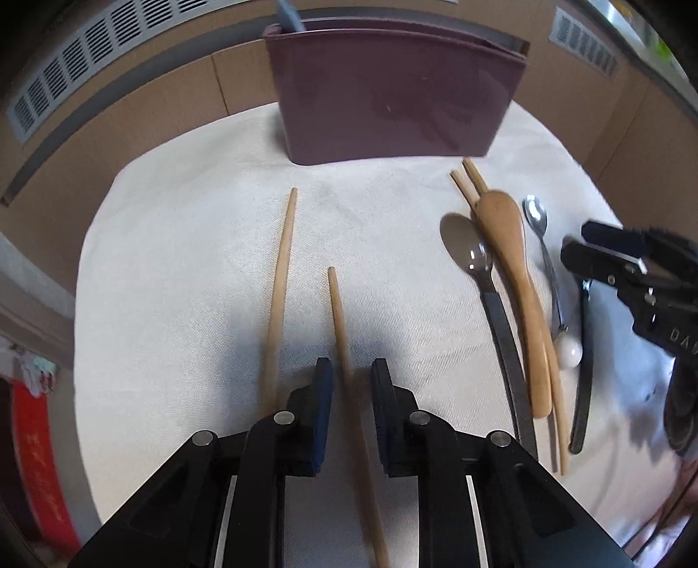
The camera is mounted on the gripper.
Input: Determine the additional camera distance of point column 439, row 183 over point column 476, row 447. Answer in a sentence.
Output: Point column 439, row 183 is 10.4 centimetres farther back.
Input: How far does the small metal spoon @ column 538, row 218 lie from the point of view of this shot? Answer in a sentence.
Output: The depth is 15.6 centimetres.
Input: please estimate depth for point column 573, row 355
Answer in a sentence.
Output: It's 10.9 centimetres away.
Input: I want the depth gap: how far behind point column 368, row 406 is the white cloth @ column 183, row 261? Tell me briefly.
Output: Estimated 3.2 centimetres.
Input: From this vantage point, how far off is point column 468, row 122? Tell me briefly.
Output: Depth: 15.2 centimetres.
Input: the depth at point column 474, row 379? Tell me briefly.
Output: Maybe 11.1 centimetres.
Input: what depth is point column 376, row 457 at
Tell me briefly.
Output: About 10.0 centimetres from the camera.
